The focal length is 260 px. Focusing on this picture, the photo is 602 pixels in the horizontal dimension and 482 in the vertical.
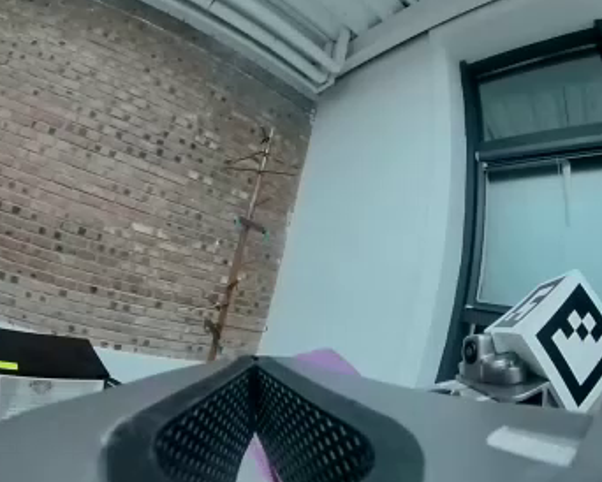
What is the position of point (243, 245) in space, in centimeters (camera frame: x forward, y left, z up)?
(113.4, 24.7, -2.0)

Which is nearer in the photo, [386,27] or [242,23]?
[242,23]

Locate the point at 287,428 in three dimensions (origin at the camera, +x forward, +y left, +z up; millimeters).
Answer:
(85, 3, -67)

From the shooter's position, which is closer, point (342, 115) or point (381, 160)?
point (381, 160)

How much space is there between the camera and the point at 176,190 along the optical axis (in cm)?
142.2

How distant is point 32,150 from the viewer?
35.02 inches

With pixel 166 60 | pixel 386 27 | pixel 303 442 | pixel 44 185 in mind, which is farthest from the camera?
pixel 386 27

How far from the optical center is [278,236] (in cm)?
190.6

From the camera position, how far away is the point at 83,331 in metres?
1.102

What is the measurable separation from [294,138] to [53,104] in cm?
161.9

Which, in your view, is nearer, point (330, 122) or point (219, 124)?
point (219, 124)

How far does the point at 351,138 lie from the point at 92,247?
1.723 meters

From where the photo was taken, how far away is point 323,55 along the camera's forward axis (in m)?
1.544

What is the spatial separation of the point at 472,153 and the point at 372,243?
737 millimetres

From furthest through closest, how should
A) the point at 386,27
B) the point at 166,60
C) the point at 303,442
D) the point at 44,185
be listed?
the point at 386,27 → the point at 166,60 → the point at 44,185 → the point at 303,442

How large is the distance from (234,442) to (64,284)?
5.014ft

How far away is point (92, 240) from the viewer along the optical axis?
1.132 m

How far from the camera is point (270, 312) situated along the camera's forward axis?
1.878 m

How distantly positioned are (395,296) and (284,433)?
1.297 meters

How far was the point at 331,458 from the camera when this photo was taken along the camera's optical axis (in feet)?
0.220

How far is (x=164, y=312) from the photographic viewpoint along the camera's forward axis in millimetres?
1402

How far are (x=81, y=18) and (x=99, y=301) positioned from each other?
66.65 inches

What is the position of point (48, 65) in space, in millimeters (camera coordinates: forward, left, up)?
(870, 1320, 964)
